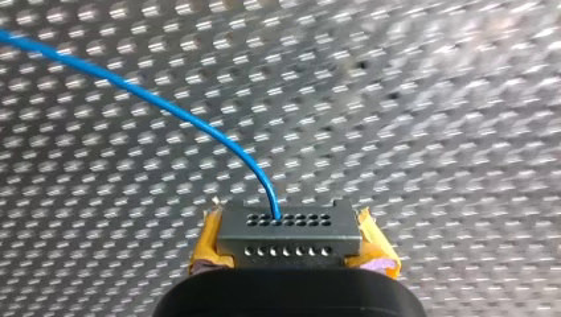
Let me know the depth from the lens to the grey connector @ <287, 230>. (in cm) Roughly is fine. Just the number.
12
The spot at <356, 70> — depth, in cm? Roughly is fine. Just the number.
24
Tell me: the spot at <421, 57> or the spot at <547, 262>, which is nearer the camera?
spot at <421, 57>
